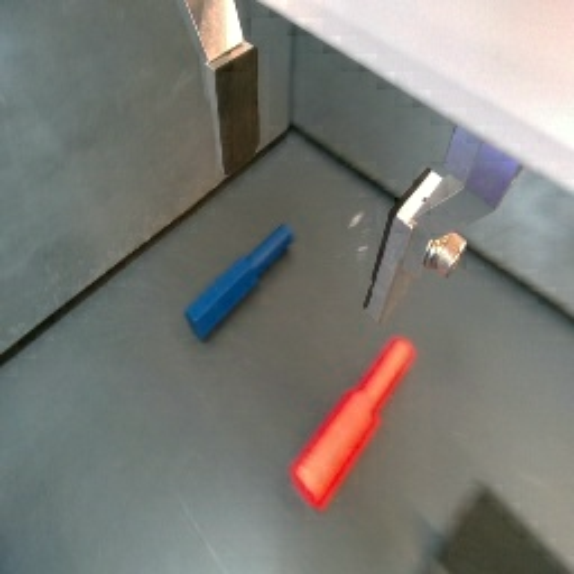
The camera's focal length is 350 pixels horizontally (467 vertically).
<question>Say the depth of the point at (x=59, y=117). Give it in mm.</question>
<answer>271 mm.</answer>
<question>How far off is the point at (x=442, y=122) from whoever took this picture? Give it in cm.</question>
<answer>30.6 cm.</answer>
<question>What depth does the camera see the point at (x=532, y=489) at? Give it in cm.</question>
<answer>20.5 cm.</answer>
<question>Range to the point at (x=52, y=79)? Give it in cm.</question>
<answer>26.8 cm.</answer>
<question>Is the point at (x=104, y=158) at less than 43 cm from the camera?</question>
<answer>Yep.</answer>
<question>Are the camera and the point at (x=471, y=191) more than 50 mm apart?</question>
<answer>Yep.</answer>
